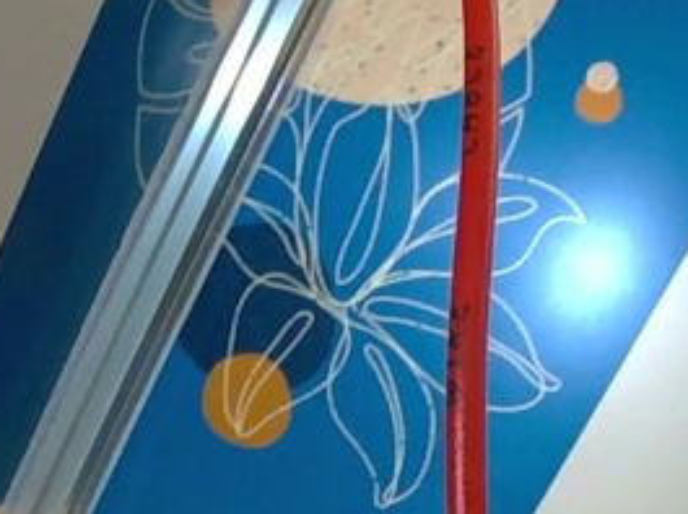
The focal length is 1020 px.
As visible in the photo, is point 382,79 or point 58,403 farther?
point 58,403

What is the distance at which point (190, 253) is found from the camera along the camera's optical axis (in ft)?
2.097

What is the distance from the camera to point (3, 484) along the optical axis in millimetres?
655

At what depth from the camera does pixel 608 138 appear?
56.1cm

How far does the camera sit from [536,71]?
22.68 inches

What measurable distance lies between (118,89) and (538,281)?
0.817 ft

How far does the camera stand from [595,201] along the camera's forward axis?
0.564 metres

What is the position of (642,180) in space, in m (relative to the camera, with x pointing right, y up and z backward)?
(0.165, 0.042, -0.554)

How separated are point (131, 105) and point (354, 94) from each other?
13.0cm

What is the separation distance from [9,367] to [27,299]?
0.146 ft

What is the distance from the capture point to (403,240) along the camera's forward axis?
0.606 m

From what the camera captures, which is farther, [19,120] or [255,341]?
[255,341]

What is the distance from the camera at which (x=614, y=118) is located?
560 mm

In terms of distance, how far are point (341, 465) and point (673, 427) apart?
0.202m

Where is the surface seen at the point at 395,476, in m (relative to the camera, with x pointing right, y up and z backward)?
(0.032, -0.132, -0.610)

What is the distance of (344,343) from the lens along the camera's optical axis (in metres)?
0.621

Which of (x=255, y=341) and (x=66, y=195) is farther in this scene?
(x=255, y=341)

